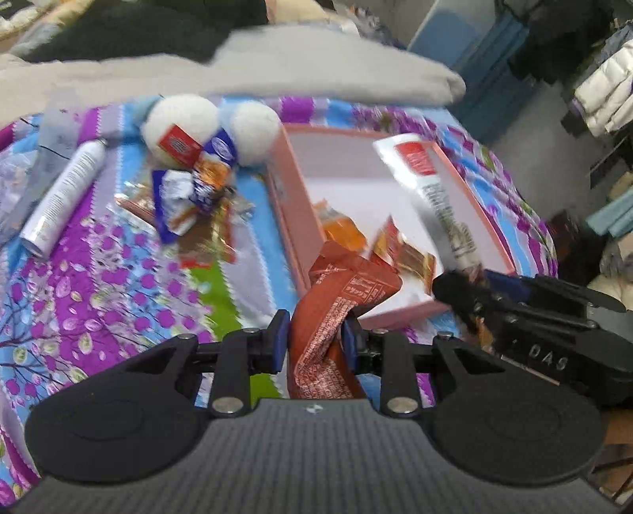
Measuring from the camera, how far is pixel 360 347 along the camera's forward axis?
0.349 feet

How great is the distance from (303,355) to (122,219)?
39.0cm

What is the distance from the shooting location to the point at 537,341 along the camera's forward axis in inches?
4.37

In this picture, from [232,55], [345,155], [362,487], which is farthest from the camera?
[232,55]

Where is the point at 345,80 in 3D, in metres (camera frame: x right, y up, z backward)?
(0.078, 0.445, -0.695)

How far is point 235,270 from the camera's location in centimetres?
40.2

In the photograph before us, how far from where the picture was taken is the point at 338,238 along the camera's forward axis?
44.0 centimetres

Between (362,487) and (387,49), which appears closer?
(362,487)

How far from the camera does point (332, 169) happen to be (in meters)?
0.55

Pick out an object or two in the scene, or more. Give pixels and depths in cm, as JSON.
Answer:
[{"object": "purple floral bedspread", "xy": [99, 284], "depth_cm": 31.1}, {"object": "pink box", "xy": [295, 205], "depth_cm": 39.6}, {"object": "crumpled orange-red snack packet", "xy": [340, 300], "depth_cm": 14.8}, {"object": "white spray can", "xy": [63, 197], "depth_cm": 31.4}]

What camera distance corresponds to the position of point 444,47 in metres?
1.43

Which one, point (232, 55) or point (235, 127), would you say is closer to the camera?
point (235, 127)

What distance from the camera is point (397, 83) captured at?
80.8 cm

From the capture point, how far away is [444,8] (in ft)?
4.30

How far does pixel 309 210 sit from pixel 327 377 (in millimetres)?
259

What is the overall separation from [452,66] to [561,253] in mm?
1369

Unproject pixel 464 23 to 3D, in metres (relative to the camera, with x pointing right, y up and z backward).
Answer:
(0.911, 1.383, -1.253)

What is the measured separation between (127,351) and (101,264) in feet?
0.45
